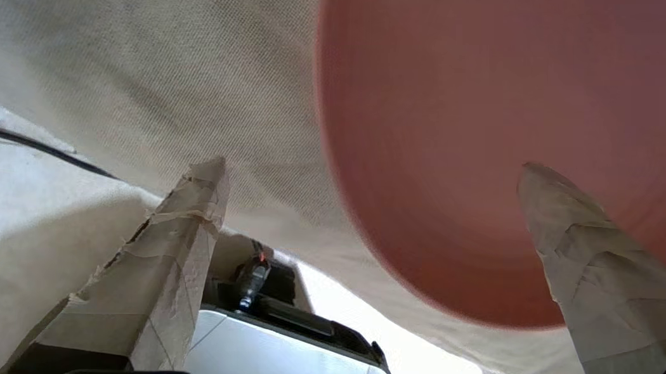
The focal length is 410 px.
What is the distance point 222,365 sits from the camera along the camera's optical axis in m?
0.404

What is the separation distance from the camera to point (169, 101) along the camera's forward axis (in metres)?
0.136

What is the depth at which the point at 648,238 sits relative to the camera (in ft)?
0.552

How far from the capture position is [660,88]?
0.156m

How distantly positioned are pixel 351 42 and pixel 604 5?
9.7cm

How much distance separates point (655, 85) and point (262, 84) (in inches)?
5.85

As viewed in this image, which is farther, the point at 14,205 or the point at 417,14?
the point at 14,205

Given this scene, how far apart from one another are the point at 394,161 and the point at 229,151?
58mm

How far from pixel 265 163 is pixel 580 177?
0.403ft

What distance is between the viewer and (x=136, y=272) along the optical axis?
0.084 meters

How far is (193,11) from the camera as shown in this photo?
124 millimetres

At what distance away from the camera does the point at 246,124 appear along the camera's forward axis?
0.460 ft

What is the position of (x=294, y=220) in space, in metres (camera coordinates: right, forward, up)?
(-0.014, 0.155, -0.013)

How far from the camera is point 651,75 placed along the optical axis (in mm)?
154

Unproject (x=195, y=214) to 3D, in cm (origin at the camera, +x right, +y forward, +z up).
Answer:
(-3.4, 10.1, -0.7)

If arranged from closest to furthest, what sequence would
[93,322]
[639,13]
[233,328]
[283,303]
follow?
[93,322]
[639,13]
[233,328]
[283,303]

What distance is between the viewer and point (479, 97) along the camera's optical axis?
0.461 ft

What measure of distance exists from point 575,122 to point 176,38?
0.143 metres

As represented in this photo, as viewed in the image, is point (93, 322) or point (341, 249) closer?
point (93, 322)

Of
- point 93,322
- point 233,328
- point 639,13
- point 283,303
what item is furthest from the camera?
point 283,303

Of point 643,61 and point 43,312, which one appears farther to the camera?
point 43,312

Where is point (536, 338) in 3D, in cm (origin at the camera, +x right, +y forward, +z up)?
(9.5, 18.6, -7.1)

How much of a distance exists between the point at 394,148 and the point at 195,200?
0.065 meters
